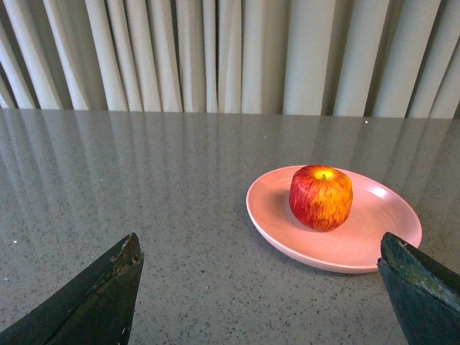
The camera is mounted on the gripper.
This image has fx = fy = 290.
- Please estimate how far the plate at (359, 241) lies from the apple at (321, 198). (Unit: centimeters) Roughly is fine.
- ~7 centimeters.
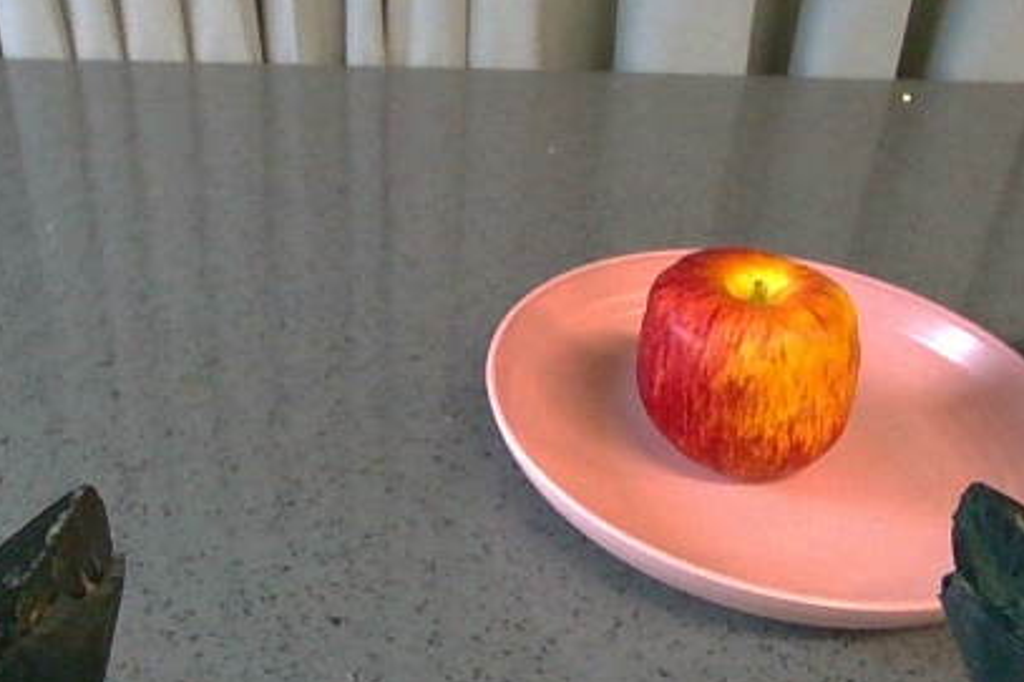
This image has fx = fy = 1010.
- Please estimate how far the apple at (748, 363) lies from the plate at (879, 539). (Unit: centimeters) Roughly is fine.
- ~7 centimeters.
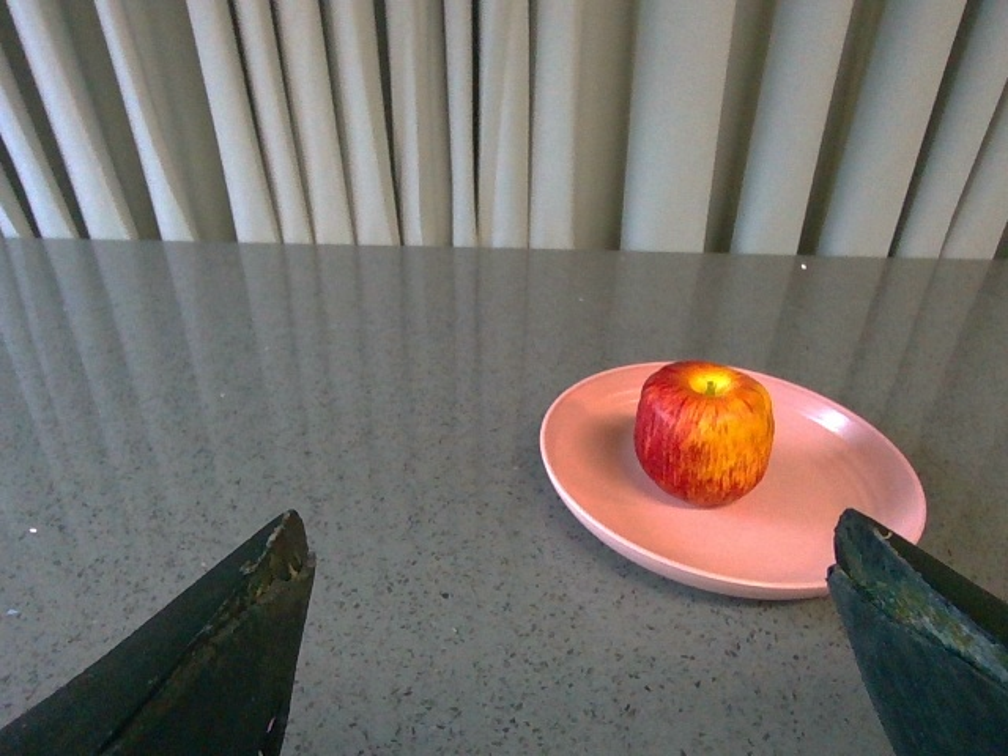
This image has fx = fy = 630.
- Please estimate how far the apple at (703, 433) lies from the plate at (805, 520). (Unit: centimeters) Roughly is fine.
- ~8 centimeters.
